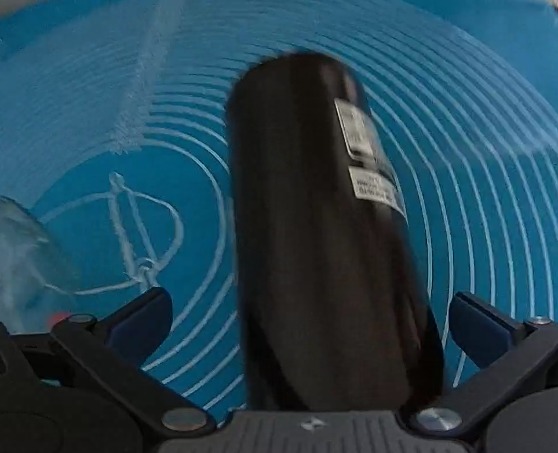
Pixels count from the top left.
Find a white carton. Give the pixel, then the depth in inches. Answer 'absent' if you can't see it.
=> absent
Where in the image do you see the tall black cup, and how far from the camera (in inches)? Answer 'absent' if you can't see it.
=> (318, 218), 5 inches
the depth at the blue mat near (544, 160)? Round it. Answer 'absent' if you can't see it.
=> About 8 inches.
